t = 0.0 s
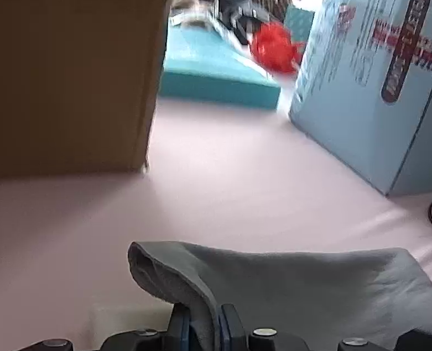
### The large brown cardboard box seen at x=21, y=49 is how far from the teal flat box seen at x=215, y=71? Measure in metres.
0.306 metres

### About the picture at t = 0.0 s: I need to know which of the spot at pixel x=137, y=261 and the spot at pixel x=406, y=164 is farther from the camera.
the spot at pixel x=406, y=164

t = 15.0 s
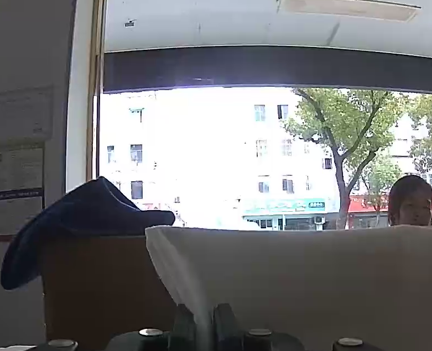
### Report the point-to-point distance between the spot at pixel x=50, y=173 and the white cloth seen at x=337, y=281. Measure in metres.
1.623 metres

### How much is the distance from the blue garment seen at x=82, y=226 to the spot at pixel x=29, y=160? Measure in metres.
1.431 metres

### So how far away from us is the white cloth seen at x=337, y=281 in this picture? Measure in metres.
0.176 metres

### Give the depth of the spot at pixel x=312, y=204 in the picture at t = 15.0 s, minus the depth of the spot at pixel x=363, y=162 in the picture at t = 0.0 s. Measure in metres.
3.421 metres

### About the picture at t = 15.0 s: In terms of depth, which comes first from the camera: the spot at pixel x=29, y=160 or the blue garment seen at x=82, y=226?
the blue garment seen at x=82, y=226

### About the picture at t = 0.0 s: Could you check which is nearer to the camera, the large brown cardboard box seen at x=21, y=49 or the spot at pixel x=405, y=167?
the large brown cardboard box seen at x=21, y=49

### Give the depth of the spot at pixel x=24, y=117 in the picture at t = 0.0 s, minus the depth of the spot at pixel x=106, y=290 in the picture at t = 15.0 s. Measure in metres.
-0.100 metres

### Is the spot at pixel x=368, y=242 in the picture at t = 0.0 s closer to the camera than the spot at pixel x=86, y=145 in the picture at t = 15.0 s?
yep

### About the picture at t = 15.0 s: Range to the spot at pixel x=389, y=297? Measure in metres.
0.174 metres

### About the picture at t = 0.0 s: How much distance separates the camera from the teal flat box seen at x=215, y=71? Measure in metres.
0.504 metres

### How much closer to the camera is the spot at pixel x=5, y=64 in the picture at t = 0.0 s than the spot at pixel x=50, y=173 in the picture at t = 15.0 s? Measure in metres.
1.395 metres

